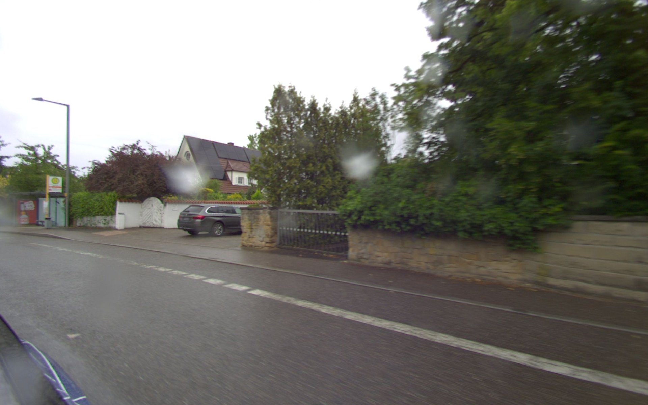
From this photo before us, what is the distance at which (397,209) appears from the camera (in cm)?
683

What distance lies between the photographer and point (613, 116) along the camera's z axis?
4.62 meters

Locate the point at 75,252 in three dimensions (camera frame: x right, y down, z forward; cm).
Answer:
(-812, 167, 1122)

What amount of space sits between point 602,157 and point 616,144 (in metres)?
0.33

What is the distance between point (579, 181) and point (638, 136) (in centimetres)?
85

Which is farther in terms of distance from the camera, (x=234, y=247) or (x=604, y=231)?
(x=234, y=247)

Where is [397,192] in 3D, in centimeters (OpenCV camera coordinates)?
(168, -18, 717)

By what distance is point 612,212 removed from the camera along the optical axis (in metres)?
4.84

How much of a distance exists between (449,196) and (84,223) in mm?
23933

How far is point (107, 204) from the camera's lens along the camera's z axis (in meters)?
19.8

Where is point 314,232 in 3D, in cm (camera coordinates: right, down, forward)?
(-17, 101, 1131)

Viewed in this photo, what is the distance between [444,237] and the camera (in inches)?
263

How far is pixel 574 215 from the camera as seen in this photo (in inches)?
199

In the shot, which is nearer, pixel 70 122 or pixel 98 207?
pixel 98 207

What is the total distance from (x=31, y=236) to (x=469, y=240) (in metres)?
22.1

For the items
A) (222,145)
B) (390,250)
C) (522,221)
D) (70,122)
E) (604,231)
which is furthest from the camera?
(222,145)

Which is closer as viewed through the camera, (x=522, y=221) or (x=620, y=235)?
(x=620, y=235)

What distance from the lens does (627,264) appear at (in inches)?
180

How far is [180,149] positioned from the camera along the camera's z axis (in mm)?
40744

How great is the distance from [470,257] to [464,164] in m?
1.81

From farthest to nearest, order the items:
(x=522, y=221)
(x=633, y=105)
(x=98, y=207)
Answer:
(x=98, y=207) > (x=522, y=221) > (x=633, y=105)

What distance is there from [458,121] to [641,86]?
256 cm

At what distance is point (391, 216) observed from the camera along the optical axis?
6867 millimetres
